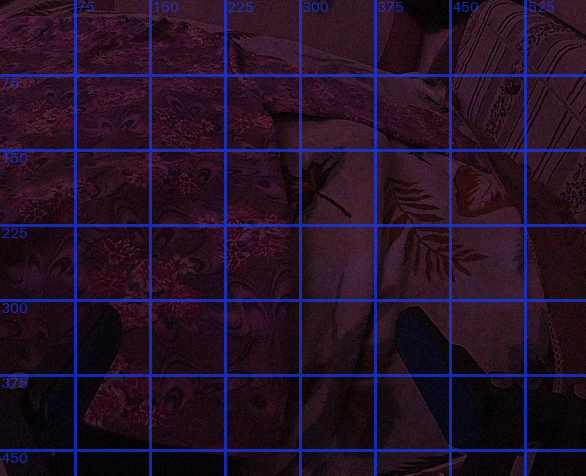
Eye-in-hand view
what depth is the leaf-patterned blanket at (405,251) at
Looks like 28.4cm.
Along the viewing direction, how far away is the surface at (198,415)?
Approximately 16.6cm.
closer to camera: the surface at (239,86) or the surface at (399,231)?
the surface at (399,231)
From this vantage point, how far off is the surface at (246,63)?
43.7cm, roughly.
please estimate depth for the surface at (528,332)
Looks like 27.5cm.
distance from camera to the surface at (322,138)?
That's 34.7cm.
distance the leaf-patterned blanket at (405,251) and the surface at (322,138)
Roughly 14.8cm.
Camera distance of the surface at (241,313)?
Somewhere near 20.3cm.
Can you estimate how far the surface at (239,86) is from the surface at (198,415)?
It comes to 35.3cm.
